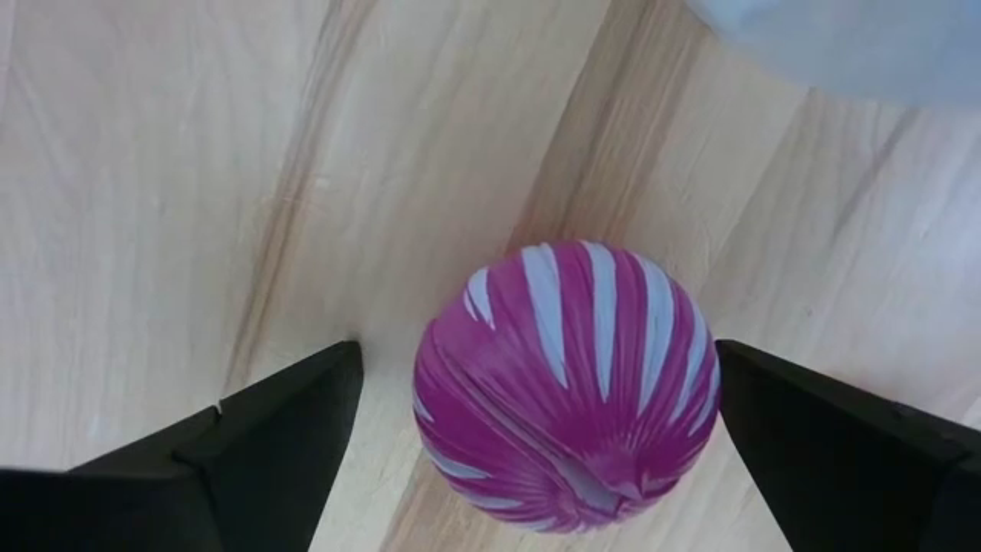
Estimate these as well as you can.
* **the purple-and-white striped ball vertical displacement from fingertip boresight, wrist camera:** 1.7 cm up.
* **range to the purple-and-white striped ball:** 7.8 cm.
